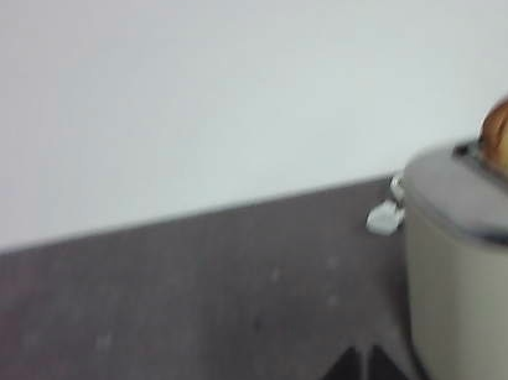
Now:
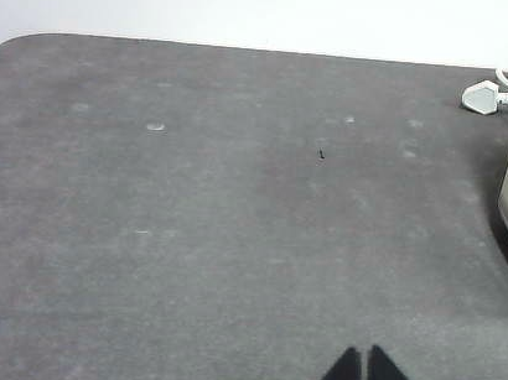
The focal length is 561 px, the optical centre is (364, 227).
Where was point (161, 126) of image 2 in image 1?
[108, 338]
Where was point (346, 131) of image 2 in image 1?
[274, 290]
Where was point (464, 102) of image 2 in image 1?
[369, 229]
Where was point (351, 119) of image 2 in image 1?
[276, 274]
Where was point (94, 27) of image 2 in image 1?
[22, 240]
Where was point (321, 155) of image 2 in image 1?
[257, 326]
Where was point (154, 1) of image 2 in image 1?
[73, 204]
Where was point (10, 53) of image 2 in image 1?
out of view
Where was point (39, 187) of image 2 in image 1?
out of view
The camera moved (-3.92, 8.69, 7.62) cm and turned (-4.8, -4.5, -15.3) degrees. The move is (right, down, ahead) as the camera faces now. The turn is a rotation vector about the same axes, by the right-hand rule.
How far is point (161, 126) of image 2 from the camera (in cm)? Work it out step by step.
In image 1: (108, 338)
Lens distortion: small
With the camera's turn undone = (108, 338) rotated by (4.8, 4.5, 15.3) degrees = (148, 225)
Disparity in y = 225 - 126 = 99 px
Pixels from centre = 225 - 227 = -2 px
Depth = (focal length · move down - pixels from centre · move ahead) / disparity = (561 · 8.69 - (-2) · 7.62) / 99 = (4875.09 - (-15.24)) / 99 = 4890.33 / 99 = 49.4 cm
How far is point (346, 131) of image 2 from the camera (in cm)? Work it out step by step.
In image 1: (274, 290)
Lens distortion: small
With the camera's turn undone = (274, 290) rotated by (4.8, 4.5, 15.3) degrees = (312, 223)
Disparity in y = 223 - 131 = 92 px
Pixels from centre = 223 - 227 = -4 px
Depth = (focal length · move down - pixels from centre · move ahead) / disparity = (561 · 8.69 - (-4) · 7.62) / 92 = (4875.09 - (-30.48)) / 92 = 4905.57 / 92 = 53.3 cm
